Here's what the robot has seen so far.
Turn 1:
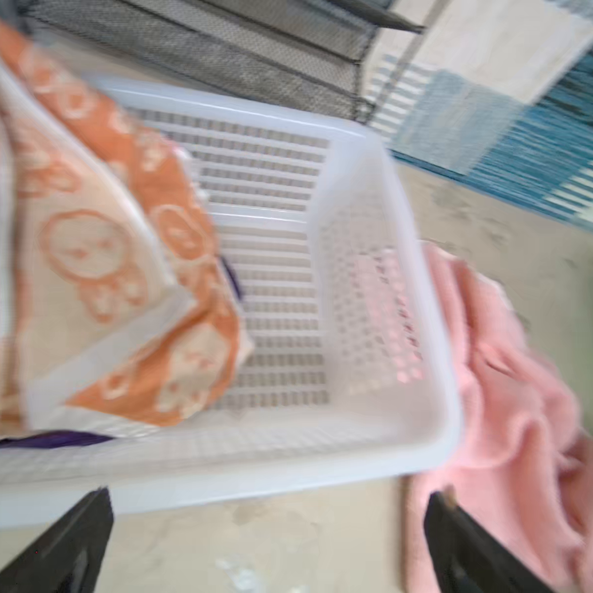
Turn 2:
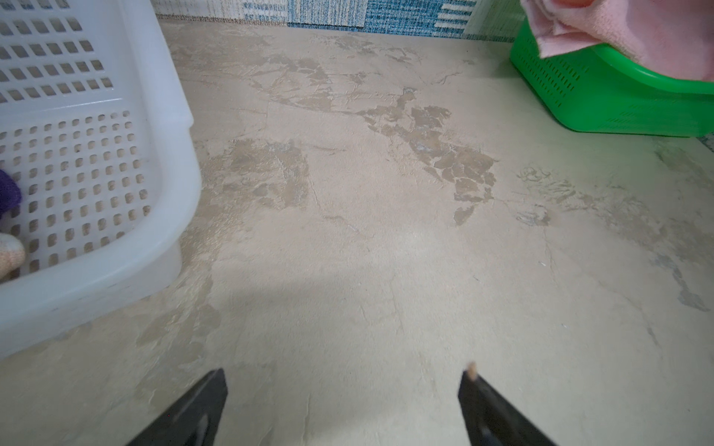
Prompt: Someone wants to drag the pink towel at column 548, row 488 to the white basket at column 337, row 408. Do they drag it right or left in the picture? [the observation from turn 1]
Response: left

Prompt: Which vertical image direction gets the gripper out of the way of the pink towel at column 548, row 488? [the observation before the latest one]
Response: up

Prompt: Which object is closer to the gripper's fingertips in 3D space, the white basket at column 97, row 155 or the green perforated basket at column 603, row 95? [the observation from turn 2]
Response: white basket

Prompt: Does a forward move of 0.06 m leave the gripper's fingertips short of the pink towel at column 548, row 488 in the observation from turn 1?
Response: Yes

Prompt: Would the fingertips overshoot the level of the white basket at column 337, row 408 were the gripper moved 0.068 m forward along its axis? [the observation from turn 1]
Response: No

